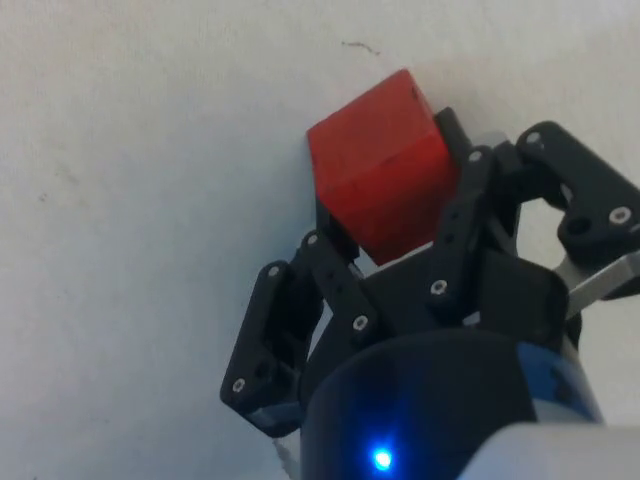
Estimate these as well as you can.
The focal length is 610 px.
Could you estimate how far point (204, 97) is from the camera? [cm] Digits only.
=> 24.1
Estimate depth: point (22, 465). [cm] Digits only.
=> 37.1
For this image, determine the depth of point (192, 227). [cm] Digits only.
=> 28.0
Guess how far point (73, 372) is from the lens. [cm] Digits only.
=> 32.7
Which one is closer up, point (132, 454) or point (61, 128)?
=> point (61, 128)
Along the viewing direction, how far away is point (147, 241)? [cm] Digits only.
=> 28.0
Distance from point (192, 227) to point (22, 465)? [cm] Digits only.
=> 20.7
